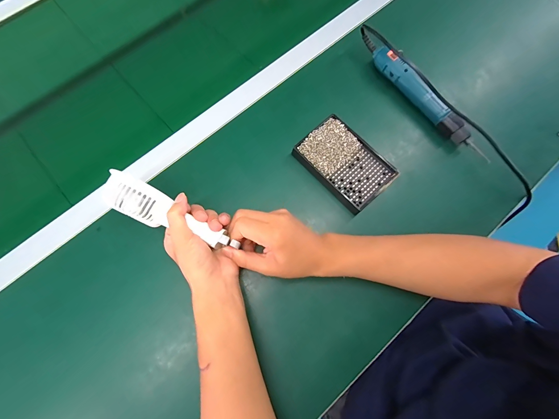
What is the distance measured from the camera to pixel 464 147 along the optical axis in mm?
443

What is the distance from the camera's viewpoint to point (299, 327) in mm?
375

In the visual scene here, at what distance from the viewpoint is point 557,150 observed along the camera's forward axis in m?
0.445

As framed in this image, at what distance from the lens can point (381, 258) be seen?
35.4 cm

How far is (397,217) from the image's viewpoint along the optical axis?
1.341 feet

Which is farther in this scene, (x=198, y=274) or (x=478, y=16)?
(x=478, y=16)

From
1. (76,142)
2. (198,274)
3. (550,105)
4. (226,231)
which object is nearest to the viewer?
(198,274)

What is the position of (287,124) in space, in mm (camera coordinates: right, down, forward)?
(13, -138, 442)

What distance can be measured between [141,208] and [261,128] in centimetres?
22.0

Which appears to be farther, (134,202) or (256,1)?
(256,1)

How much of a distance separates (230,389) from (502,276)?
0.321 m

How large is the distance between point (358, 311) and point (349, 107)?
32.6cm

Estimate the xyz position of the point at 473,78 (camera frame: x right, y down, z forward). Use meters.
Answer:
(0.331, -0.224, 0.481)

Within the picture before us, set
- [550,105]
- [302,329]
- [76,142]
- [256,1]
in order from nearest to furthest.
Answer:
[302,329] → [76,142] → [550,105] → [256,1]

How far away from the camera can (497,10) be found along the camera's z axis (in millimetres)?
515

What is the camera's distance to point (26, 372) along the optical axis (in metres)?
0.334

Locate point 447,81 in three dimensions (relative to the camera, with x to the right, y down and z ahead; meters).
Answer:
(0.281, -0.215, 0.470)

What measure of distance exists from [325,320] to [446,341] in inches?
6.94

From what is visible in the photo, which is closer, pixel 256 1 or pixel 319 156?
pixel 319 156

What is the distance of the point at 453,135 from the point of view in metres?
0.441

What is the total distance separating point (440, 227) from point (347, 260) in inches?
6.14

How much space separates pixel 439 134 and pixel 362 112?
4.96 inches

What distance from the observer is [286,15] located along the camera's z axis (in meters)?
1.336
